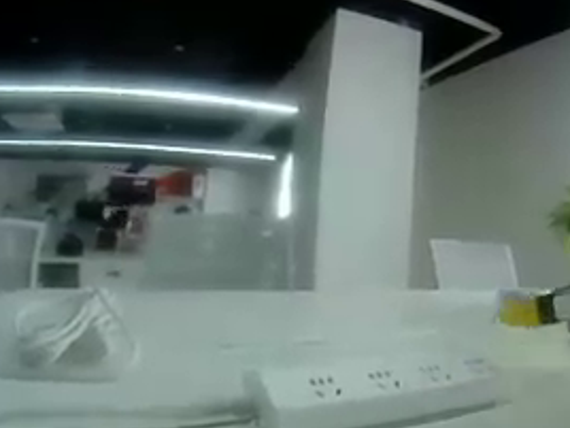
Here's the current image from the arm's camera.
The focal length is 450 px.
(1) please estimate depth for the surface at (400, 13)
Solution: 3.16 m
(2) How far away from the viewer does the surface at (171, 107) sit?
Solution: 4.64 m
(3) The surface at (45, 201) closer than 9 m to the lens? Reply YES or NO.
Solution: YES
